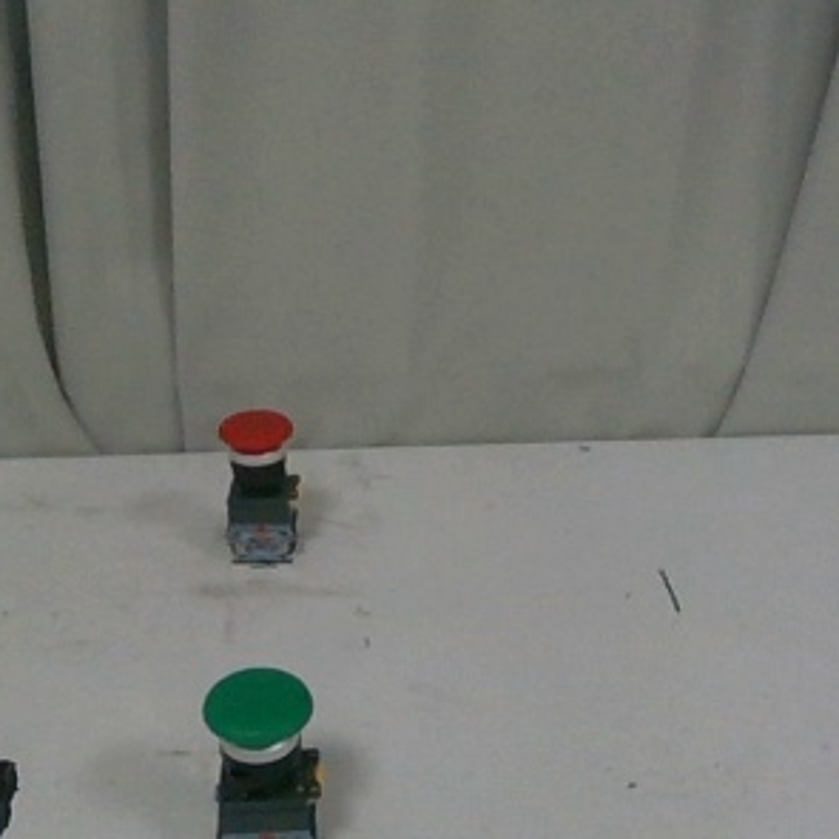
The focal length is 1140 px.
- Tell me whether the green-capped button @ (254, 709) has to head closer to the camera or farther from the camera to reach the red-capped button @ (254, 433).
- farther
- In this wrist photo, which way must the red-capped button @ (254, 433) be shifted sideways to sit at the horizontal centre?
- right
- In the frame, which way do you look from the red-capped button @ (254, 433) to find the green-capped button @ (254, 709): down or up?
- down
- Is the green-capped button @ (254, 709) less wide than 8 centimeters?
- yes
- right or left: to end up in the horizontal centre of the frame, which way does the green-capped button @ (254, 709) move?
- right
